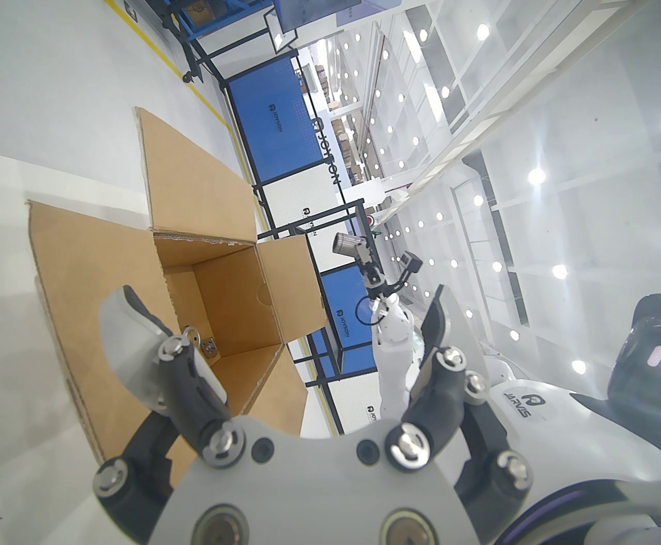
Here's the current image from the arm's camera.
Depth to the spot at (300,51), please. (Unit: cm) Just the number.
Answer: 330.5
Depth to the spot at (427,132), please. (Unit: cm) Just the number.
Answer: 459.7
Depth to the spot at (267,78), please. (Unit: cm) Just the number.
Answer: 318.7
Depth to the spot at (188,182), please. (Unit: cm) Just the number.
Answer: 30.2
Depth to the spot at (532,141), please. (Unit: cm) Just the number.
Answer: 338.0
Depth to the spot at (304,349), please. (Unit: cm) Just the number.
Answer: 361.1
